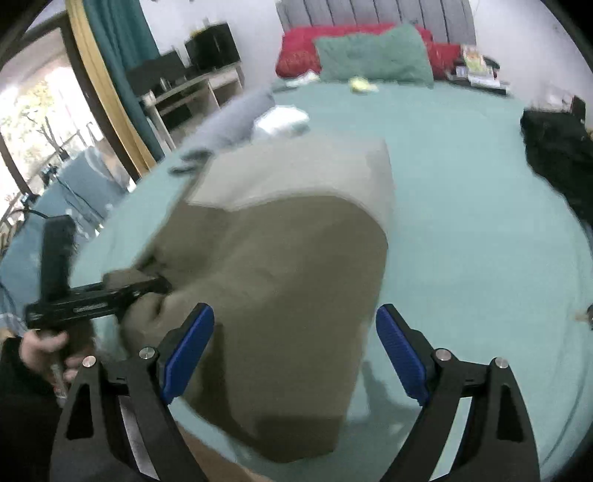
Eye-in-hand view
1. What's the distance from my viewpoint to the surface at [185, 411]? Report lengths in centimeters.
~18.2 cm
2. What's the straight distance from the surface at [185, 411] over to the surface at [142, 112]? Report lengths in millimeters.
~1699 mm
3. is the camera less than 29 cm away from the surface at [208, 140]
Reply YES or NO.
NO
